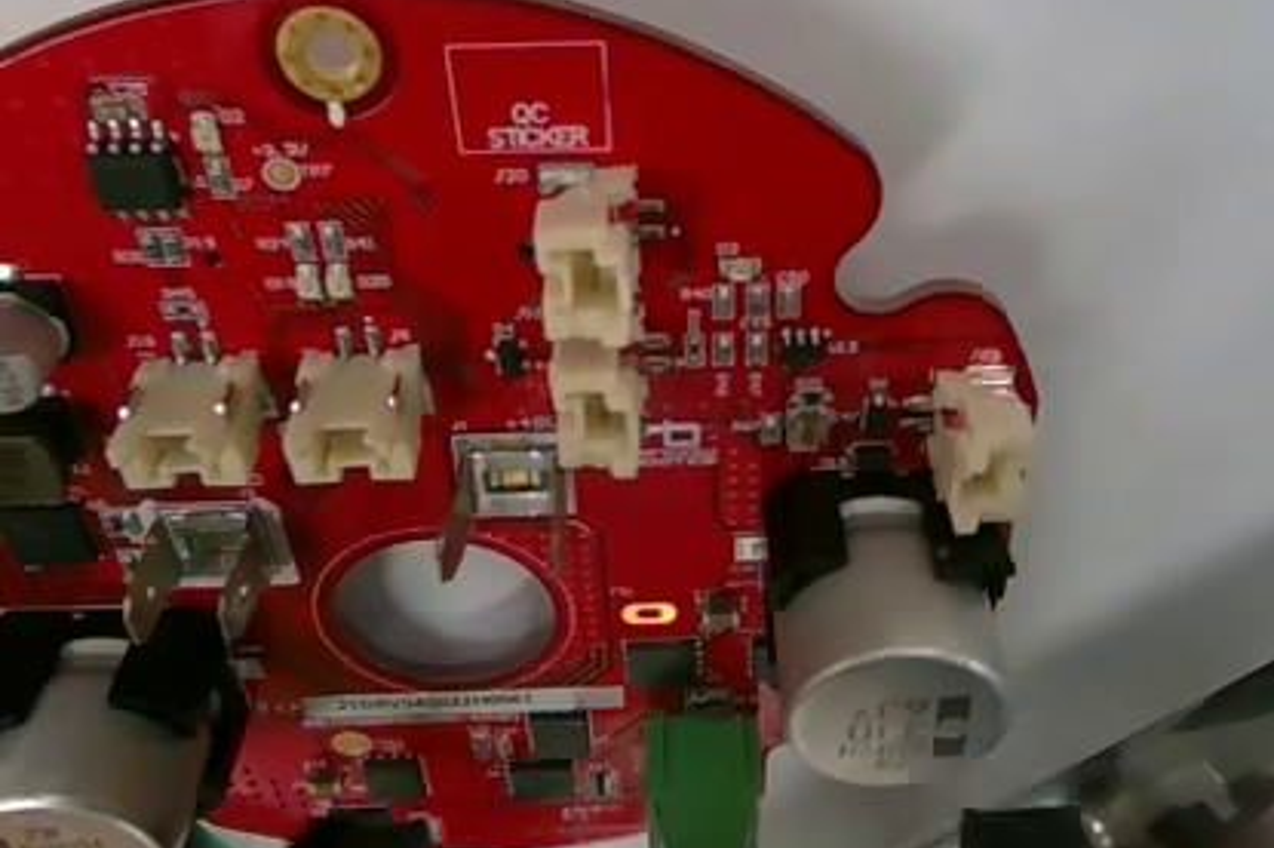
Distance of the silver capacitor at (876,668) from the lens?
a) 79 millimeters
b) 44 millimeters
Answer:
a) 79 millimeters
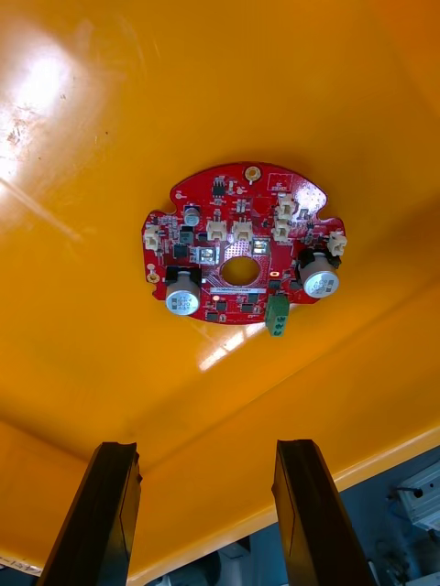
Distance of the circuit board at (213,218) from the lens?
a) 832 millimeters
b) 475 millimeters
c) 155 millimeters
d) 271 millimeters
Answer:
c) 155 millimeters
